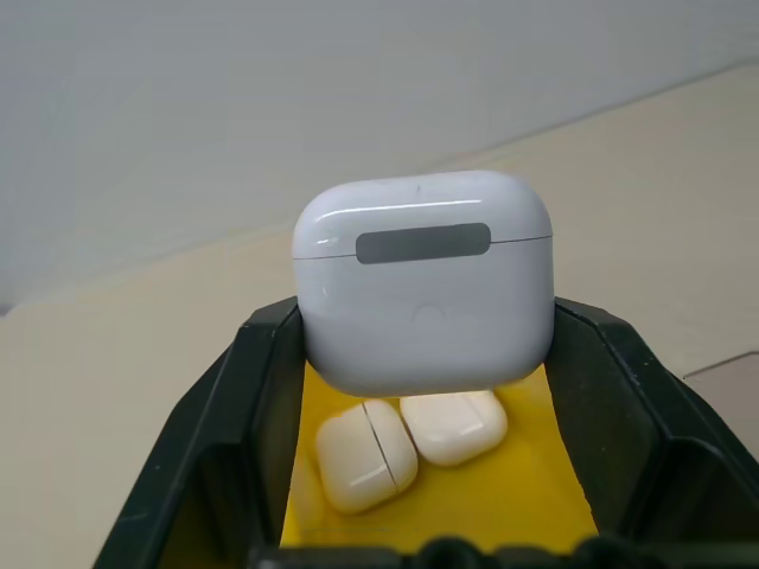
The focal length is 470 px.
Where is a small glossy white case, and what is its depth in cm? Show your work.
Position in the image: (425, 272)
Edges: (298, 293), (551, 275)
Size in pixels = √((551 - 298)² + (293 - 275)²) = 254 px
Physical size ≈ 4.7 cm
Distance from the camera = focal length × physical size / size in pixels = 470 × 4.7 / 254 = 8.7 cm
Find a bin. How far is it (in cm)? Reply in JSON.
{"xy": [662, 477], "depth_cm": 6.2}
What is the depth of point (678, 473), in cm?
6.1
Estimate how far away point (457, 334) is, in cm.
8.7
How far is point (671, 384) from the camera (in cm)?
6.4
